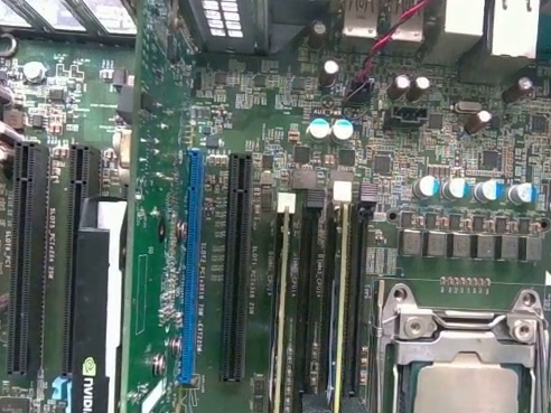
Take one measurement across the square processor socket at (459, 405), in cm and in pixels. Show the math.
True size ≈ 4.4 cm
Edges: (414, 405), (518, 407)
Size in the image = √((518 - 414)² + (407 - 405)²) = 104 px
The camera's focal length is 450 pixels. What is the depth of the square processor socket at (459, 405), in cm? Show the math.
Distance from the camera = focal length × true size / size in the image = 450 × 4.4 / 104 = 19.0 cm
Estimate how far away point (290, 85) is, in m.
0.182
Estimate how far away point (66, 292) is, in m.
0.175
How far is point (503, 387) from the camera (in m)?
0.182
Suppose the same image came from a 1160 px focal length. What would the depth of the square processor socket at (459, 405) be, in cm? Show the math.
Distance from the camera = focal length × true size / size in the image = 1160 × 4.4 / 104 = 49.1 cm
